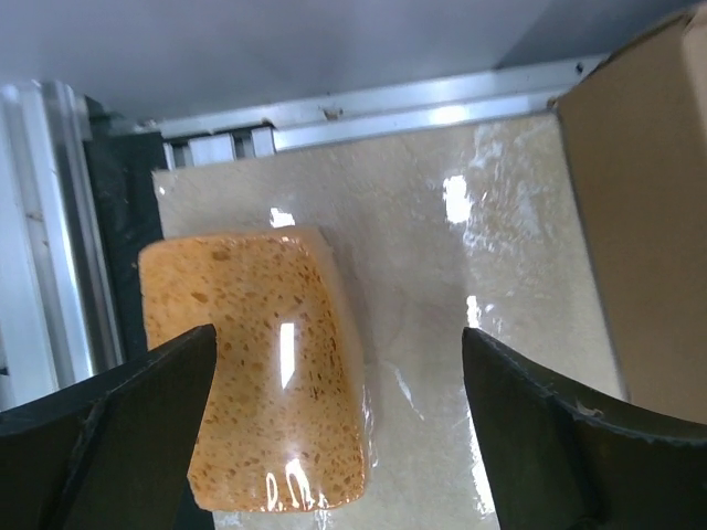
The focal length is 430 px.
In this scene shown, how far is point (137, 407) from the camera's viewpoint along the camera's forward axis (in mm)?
94

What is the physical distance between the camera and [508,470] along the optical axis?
0.102 meters

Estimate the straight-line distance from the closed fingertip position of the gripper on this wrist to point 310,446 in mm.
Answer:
42

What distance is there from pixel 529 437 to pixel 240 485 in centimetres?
11.3

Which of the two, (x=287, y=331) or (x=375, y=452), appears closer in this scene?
(x=287, y=331)

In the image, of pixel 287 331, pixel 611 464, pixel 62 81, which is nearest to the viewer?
pixel 611 464

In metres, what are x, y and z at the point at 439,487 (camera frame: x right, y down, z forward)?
(0.034, 0.095, 0.186)

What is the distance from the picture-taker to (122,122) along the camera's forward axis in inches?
7.70

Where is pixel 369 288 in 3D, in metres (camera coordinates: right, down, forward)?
(0.004, 0.008, 0.181)

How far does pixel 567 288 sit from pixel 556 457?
112 millimetres

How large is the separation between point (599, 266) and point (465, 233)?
0.179 ft

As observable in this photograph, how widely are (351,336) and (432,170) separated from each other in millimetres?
74

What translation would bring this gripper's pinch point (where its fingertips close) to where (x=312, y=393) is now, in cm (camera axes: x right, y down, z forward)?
(-0.9, 2.0, 0.5)

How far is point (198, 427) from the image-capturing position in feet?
0.430

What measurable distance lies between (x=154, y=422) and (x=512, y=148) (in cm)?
15.7

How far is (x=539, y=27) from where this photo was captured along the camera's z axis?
0.477 feet

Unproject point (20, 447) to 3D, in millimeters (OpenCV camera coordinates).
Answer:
(-49, 26, 62)

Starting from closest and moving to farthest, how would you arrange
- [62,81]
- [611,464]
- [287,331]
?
[611,464]
[287,331]
[62,81]

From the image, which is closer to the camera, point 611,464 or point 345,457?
point 611,464

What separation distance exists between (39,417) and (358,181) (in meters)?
0.133

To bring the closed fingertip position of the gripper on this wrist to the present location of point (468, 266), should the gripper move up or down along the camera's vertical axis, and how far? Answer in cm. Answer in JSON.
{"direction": "up", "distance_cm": 2.5}

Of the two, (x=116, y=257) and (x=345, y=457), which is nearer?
(x=345, y=457)

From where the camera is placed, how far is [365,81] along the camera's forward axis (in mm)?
177

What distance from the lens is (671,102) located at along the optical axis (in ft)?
0.388

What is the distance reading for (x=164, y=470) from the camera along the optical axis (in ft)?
0.352

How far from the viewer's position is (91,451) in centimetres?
7.8

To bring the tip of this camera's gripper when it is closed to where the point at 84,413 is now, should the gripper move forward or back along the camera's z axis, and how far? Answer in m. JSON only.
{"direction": "back", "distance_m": 0.070}
